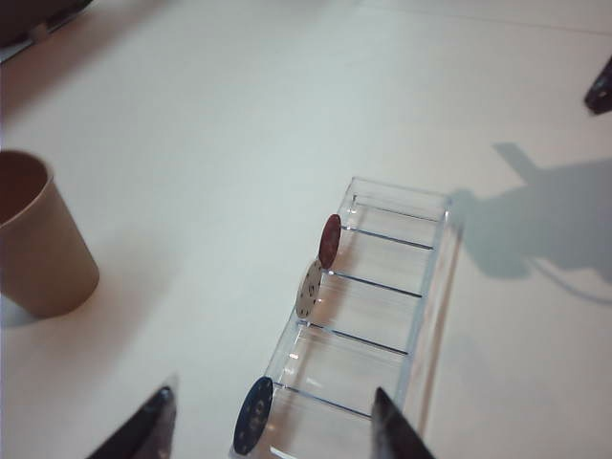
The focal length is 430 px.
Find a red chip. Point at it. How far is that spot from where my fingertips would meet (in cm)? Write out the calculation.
Where the fingertips would meet: pixel (271, 404), depth ~ 9.5 cm
Red chip: pixel (330, 238), depth ~ 29.1 cm
Ahead = object depth - fingertip depth = 29.1 - 9.5 = 19.6 cm
Right of the fingertips ~ 2.0 cm
Down from the fingertips ~ -3.3 cm
Straight-line distance = sqrt(ahead**2 + right**2 + down**2) = sqrt(19.6**2 + 2.0**2 + (-3.3)**2) = 20.0 cm
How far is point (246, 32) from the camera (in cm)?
55.3
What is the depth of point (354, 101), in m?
0.440
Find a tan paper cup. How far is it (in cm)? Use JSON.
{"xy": [50, 274], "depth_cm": 26.5}
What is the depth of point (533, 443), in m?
0.227
